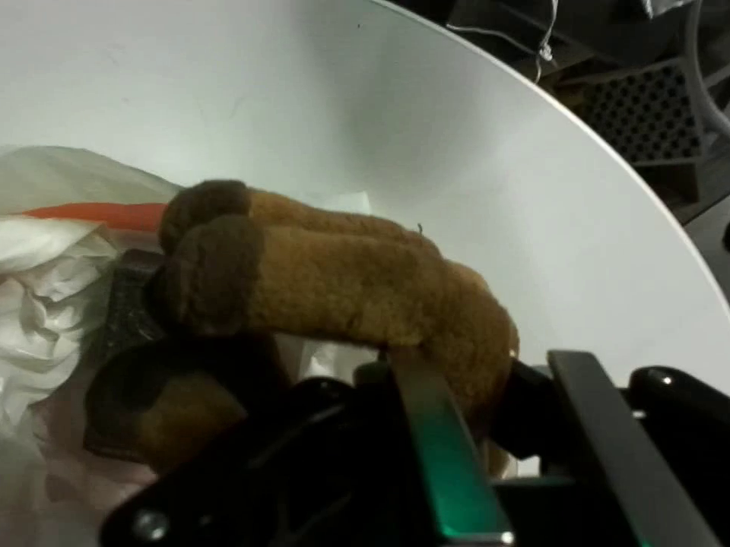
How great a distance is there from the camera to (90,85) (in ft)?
0.926

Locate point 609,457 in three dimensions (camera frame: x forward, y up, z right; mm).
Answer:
(91, -29, 38)

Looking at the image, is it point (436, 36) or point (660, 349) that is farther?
point (660, 349)

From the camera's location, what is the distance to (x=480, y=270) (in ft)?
1.064

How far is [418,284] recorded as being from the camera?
124mm

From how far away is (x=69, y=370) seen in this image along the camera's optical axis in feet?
0.917

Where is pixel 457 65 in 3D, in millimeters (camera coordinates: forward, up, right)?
(282, 104, 46)

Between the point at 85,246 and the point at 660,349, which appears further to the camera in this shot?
the point at 660,349

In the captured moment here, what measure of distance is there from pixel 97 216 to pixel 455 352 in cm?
22.0

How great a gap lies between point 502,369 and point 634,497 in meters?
0.050

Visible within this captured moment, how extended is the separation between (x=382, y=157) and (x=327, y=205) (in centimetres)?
3.9

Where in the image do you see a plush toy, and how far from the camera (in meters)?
[357, 292], 0.122 meters

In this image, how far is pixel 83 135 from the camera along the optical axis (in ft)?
0.955

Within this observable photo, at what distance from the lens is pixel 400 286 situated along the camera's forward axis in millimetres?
123

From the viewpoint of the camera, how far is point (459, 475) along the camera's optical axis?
0.084 m

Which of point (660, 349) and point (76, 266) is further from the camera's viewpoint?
point (660, 349)

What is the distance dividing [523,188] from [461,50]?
0.257 ft

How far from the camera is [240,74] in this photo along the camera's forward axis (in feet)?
0.928
